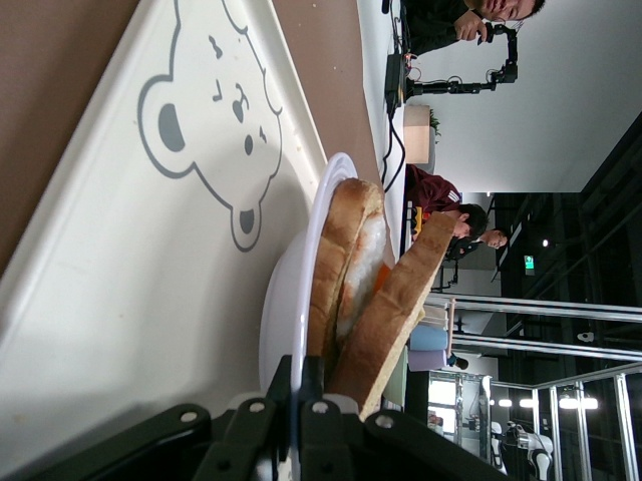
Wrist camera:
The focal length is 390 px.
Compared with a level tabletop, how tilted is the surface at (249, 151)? 1 degree
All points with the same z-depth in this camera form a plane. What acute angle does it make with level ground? 75 degrees
